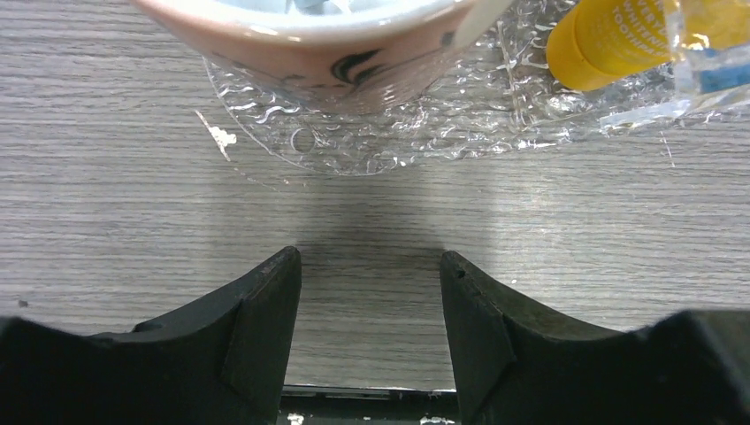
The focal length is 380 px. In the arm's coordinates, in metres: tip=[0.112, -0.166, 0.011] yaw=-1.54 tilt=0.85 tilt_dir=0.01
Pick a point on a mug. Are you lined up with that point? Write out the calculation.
Mug: pixel (352, 61)
Where the gripper would land if it went straight down: (368, 259)
Offset right in the image ≈ -0.004 m
Offset up in the image ≈ 0.040 m
Image right, in the arm's axes = (cos(yaw), sin(yaw)) = (cos(-1.54), sin(-1.54)) = (0.031, -1.000)
Image up, in the arm's axes = (-sin(yaw), cos(yaw)) = (1.000, 0.031)
Move = offset right · image right + offset up · image up = -0.004 · (0.031, -1.000) + 0.040 · (1.000, 0.031) = (0.040, 0.005) m
Target = tip + move = (0.112, -0.166) + (0.040, 0.005) = (0.152, -0.161) m
Length of the move = √(0.040² + 0.005²) = 0.040 m
Lined up (within 0.02 m)? 0.040 ≥ 0.02, so no
